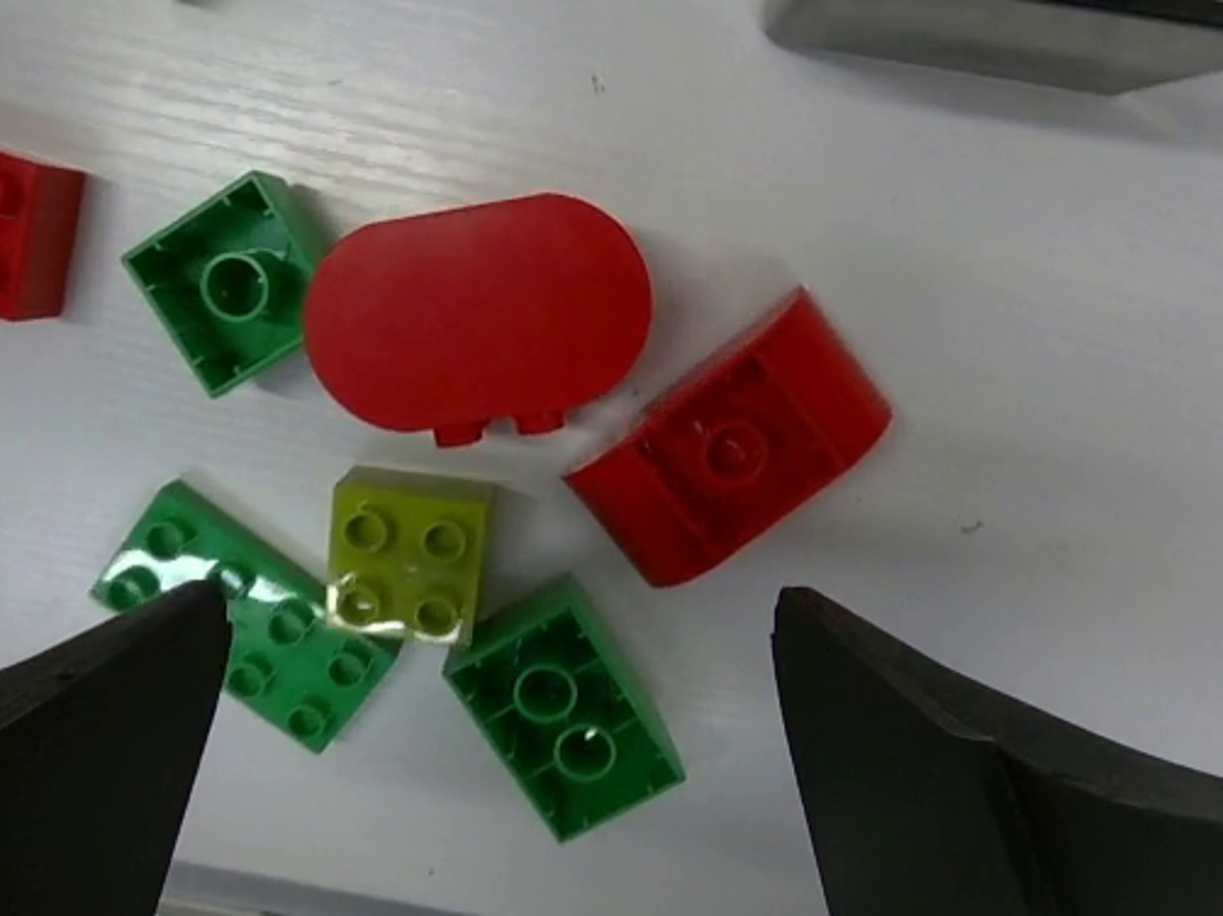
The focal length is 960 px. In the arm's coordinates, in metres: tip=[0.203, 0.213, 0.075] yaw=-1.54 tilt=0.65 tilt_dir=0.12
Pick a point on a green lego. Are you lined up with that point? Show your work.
Green lego: pixel (546, 685)
Where the gripper would land if lowered vertically: (530, 507)
Gap right in the image ≈ 0.005 m
Gap up in the image ≈ -0.036 m
Image right, in the arm's axes = (cos(yaw), sin(yaw)) = (cos(-1.54), sin(-1.54)) = (0.031, -1.000)
Image up, in the arm's axes = (-sin(yaw), cos(yaw)) = (1.000, 0.031)
Move = gap right × image right + gap up × image up = 0.005 × (0.031, -1.000) + (-0.036) × (1.000, 0.031) = (-0.036, -0.006) m
Goal = tip + move = (0.203, 0.213) + (-0.036, -0.006) = (0.167, 0.207) m
Distance to move = √((-0.036)² + (-0.006)²) = 0.036 m
Lined up (within 0.02 m)? 0.036 ≥ 0.02, so no
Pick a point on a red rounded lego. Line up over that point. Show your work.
Red rounded lego: pixel (459, 320)
Where the gripper would land if lowered vertically: (530, 507)
Gap right in the image ≈ -0.010 m
Gap up in the image ≈ 0.042 m
Image right, in the arm's axes = (cos(yaw), sin(yaw)) = (cos(-1.54), sin(-1.54)) = (0.031, -1.000)
Image up, in the arm's axes = (-sin(yaw), cos(yaw)) = (1.000, 0.031)
Move = gap right × image right + gap up × image up = -0.010 × (0.031, -1.000) + 0.042 × (1.000, 0.031) = (0.042, 0.011) m
Goal = tip + move = (0.203, 0.213) + (0.042, 0.011) = (0.245, 0.224) m
Distance to move = √(0.042² + 0.011²) = 0.043 m
Lined up before moving (within 0.02 m)? 0.043 ≥ 0.02, so no
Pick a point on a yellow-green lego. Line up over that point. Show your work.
Yellow-green lego: pixel (405, 546)
Where the gripper would land if lowered vertically: (530, 507)
Gap right in the image ≈ -0.023 m
Gap up in the image ≈ -0.004 m
Image right, in the arm's axes = (cos(yaw), sin(yaw)) = (cos(-1.54), sin(-1.54)) = (0.031, -1.000)
Image up, in the arm's axes = (-sin(yaw), cos(yaw)) = (1.000, 0.031)
Move = gap right × image right + gap up × image up = -0.023 × (0.031, -1.000) + (-0.004) × (1.000, 0.031) = (-0.005, 0.023) m
Goal = tip + move = (0.203, 0.213) + (-0.005, 0.023) = (0.198, 0.236) m
Distance to move = √((-0.005)² + 0.023²) = 0.024 m
Lined up before moving (within 0.02 m)? 0.024 ≥ 0.02, so no
